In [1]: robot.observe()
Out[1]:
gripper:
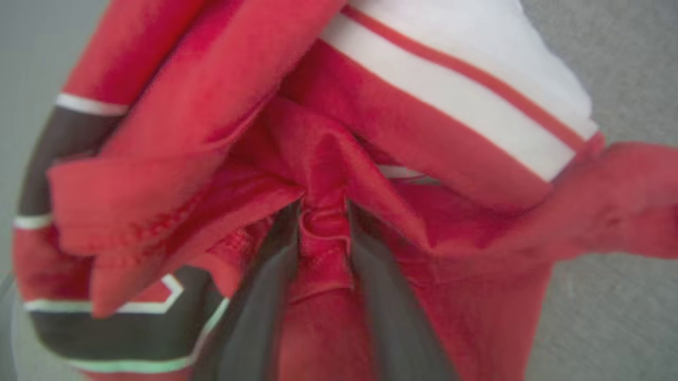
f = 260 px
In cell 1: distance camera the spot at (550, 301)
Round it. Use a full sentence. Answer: The z-distance from the camera to the spot at (550, 301) is 0.09 meters.
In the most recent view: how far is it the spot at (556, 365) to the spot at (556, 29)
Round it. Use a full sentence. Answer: The vector from the spot at (556, 365) to the spot at (556, 29) has a length of 0.13 meters.
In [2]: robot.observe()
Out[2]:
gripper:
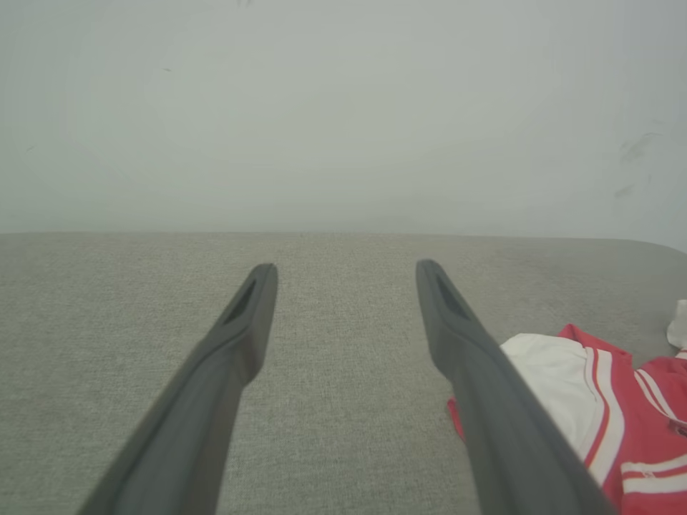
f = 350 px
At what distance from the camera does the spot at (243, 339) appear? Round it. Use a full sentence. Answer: Measured from the camera, the spot at (243, 339) is 0.08 meters away.
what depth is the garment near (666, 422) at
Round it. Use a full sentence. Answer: Relative to the camera, the garment near (666, 422) sits at a depth of 0.21 meters.
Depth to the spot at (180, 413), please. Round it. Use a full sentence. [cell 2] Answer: The range from the camera to the spot at (180, 413) is 0.06 meters.
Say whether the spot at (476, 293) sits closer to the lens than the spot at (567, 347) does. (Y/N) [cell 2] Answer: N
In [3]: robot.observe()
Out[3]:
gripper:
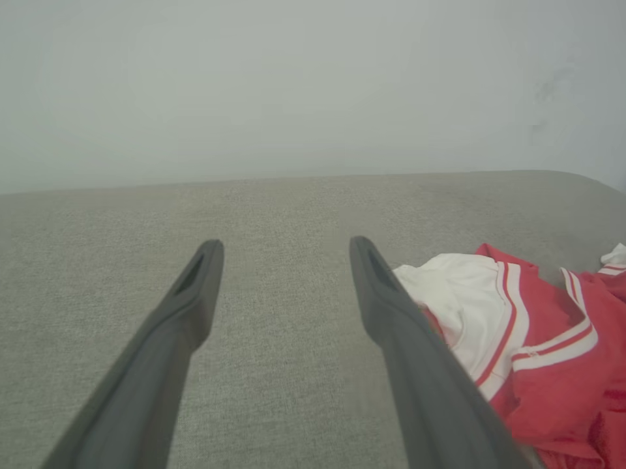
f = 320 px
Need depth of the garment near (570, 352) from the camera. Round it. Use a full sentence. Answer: The garment near (570, 352) has a depth from the camera of 0.20 meters.
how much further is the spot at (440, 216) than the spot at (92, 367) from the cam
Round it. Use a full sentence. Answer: Seen from the camera, the spot at (440, 216) lies further off than the spot at (92, 367) by about 0.18 meters.
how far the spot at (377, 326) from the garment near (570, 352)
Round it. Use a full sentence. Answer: distance from the spot at (377, 326) to the garment near (570, 352) is roughly 0.20 meters
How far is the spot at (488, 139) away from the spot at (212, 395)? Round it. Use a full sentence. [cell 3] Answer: A straight line from the spot at (488, 139) to the spot at (212, 395) would be 0.77 meters long.
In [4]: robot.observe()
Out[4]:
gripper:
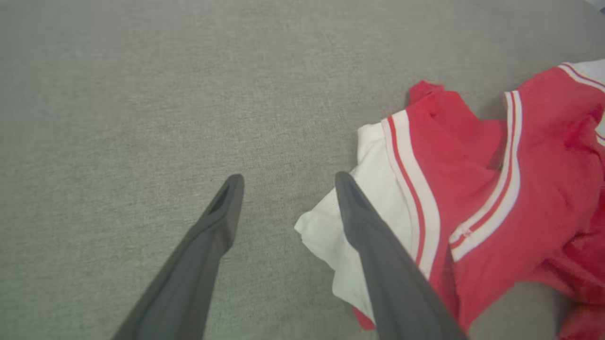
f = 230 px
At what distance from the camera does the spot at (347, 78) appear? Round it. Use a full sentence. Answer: Judging by eye, the spot at (347, 78) is 0.22 meters from the camera.
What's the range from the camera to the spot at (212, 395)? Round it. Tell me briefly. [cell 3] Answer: The depth of the spot at (212, 395) is 0.20 meters.
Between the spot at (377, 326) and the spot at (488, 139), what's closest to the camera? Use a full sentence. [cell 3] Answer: From the camera's viewpoint, the closer of the spot at (377, 326) and the spot at (488, 139) is the spot at (377, 326).
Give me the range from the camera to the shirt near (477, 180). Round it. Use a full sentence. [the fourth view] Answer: The camera is separated from the shirt near (477, 180) by 0.16 meters.
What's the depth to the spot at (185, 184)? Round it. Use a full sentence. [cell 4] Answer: Looking through the camera, the spot at (185, 184) is about 0.17 meters away.
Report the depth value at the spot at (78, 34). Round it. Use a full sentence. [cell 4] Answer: The spot at (78, 34) appears at a camera distance of 0.23 meters.
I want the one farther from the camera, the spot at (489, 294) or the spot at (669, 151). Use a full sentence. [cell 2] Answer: For the spot at (489, 294) versus the spot at (669, 151), the deeper object is the spot at (669, 151).
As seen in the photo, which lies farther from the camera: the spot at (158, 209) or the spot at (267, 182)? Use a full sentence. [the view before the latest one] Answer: Between the spot at (267, 182) and the spot at (158, 209), the one that lies farther from the camera is the spot at (267, 182).
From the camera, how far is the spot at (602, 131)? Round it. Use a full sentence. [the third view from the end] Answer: The distance between the lens and the spot at (602, 131) is 0.62 meters.
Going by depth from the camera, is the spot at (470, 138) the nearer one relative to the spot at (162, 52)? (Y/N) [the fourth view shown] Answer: Y
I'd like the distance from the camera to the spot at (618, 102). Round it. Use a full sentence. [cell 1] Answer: Looking through the camera, the spot at (618, 102) is about 0.10 meters away.
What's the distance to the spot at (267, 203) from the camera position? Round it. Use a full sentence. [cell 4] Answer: Along the camera's viewing axis, the spot at (267, 203) is 0.17 meters out.
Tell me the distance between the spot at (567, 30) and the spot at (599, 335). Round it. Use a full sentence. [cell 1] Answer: The spot at (567, 30) and the spot at (599, 335) are 0.12 meters apart.
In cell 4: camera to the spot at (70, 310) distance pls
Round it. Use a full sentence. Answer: The spot at (70, 310) lies at roughly 0.14 meters from the camera.
